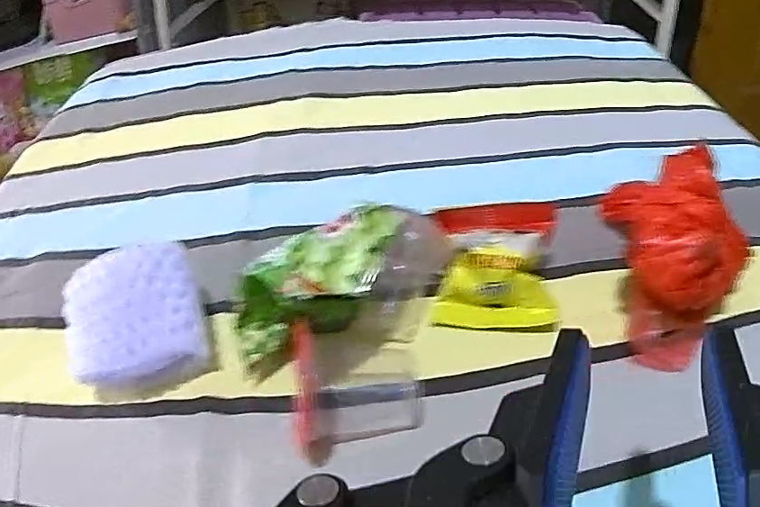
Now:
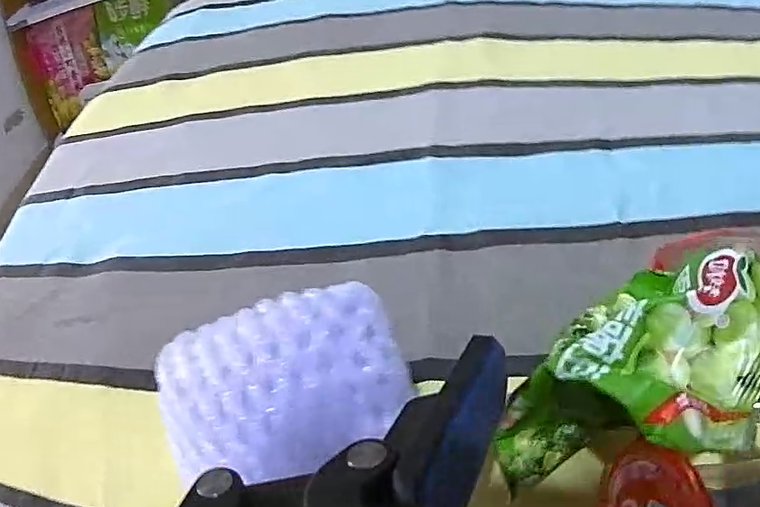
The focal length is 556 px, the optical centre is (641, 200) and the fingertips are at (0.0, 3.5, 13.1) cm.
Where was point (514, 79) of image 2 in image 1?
[320, 127]
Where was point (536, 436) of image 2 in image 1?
[259, 328]
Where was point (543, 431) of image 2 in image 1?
[263, 326]
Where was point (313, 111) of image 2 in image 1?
[181, 154]
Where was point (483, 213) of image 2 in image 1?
[274, 217]
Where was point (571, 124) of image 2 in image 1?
[351, 157]
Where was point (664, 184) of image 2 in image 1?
[401, 195]
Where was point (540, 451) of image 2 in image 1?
[263, 338]
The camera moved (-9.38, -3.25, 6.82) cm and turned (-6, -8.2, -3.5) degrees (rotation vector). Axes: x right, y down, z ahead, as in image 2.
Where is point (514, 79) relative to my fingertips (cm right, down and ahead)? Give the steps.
Match in image 1: (320, 127)
Lens distortion: too large to triangulate
Depth ≈ 26.4 cm
Right of the camera ≈ -6.3 cm
Down from the camera ≈ -6.0 cm
From the fingertips = (right, down, depth) − fingertips = (-6.3, -6.0, 26.4) − (0.0, 3.5, 13.1) = (-6.3, -9.5, 13.3) cm
Would the fingertips close on that exact spot? no
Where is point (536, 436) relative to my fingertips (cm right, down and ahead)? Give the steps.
Match in image 1: (259, 328)
Lens distortion: noticeable, but triangulation still works here
Without the rotation = (259, 328) rotated by (6, 8.2, 3.5) degrees = (366, 241)
Shift in y = 241 − 436 = -195 px
Pixels from centre = 241 − 200 = 41 px
Depth = (focal length × move down − pixels from centre × move ahead) / shift = (556 × (-3.25) − 41 × 6.82) / (-195) = (-1807 − 279.62) / (-195) = -2086.62 / (-195) = 10.7 cm
Right of the camera ≈ -2.2 cm
Down from the camera ≈ 4.9 cm
From the fingertips = (right, down, depth) − fingertips = (-2.2, 4.9, 10.7) − (0.0, 3.5, 13.1) = (-2.2, 1.4, -2.4) cm
Would the fingertips close on that exact spot? maybe
